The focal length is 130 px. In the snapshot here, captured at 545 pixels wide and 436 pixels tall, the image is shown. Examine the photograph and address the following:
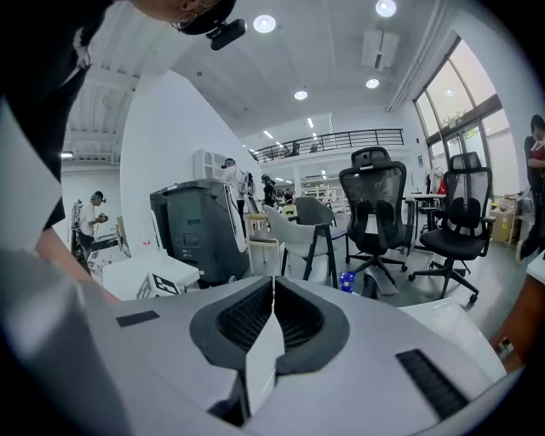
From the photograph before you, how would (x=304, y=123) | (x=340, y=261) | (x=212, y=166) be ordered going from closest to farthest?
(x=340, y=261) < (x=212, y=166) < (x=304, y=123)

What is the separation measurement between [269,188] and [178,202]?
2.72 meters

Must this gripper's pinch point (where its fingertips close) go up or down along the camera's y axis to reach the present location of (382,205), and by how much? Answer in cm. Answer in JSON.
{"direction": "up", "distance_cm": 11.8}

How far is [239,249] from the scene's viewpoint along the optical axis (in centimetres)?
130.1

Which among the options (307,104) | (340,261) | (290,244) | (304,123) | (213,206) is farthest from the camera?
(304,123)

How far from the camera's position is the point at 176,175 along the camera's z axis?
1.81 metres

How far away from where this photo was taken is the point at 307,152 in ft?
17.51

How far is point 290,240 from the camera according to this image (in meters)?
0.83

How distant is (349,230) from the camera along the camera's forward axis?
1064 millimetres

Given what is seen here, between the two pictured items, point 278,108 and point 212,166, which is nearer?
point 212,166

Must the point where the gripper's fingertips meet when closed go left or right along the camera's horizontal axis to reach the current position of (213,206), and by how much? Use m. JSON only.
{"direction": "left", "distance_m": 0.497}

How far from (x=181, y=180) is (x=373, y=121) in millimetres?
6746

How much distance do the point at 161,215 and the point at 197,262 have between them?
67.5cm

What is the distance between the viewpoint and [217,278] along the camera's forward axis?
978 millimetres

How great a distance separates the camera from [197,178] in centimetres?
215.7

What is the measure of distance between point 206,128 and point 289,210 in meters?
4.67

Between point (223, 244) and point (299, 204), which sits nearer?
point (223, 244)

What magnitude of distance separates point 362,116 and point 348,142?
1.34 metres

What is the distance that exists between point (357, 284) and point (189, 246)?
149.6 centimetres

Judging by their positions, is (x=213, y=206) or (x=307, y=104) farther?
(x=307, y=104)

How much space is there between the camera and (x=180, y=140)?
1.82 m

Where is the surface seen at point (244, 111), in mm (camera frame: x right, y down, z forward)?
(-1378, -4973, 5160)

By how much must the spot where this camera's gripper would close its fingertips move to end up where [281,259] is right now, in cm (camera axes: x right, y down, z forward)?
(8.7, 39.6, 113.2)

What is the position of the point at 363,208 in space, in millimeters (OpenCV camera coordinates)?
(738, -49, 934)

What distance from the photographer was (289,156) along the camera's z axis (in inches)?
227.73

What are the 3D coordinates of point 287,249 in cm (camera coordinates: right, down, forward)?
(10.6, 27.2, 95.5)

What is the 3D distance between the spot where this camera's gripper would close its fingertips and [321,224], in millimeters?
754
